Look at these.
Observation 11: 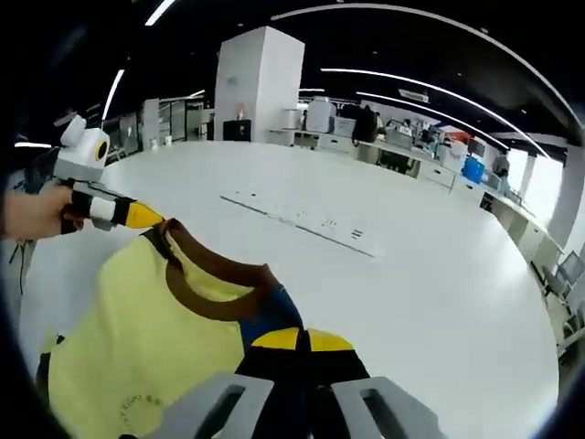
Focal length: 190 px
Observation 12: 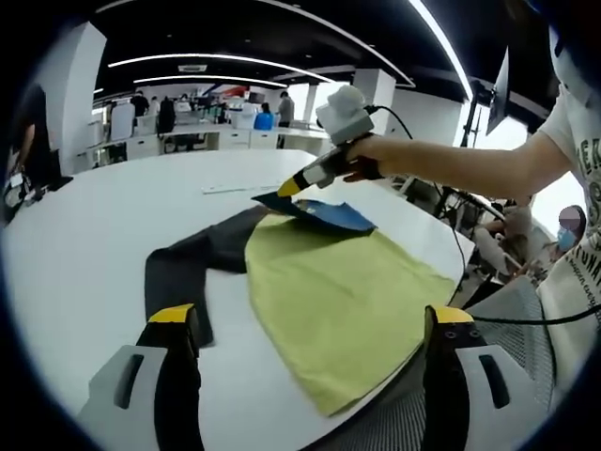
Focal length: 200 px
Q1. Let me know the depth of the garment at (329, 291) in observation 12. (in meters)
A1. 0.288 metres

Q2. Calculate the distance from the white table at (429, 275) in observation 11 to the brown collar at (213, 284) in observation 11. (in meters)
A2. 0.246 metres

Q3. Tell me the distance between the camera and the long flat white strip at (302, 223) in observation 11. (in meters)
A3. 0.281 metres

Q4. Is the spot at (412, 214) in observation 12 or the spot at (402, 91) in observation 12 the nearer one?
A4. the spot at (412, 214) in observation 12

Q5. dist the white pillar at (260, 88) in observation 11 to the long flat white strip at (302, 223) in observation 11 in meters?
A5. 2.645 metres

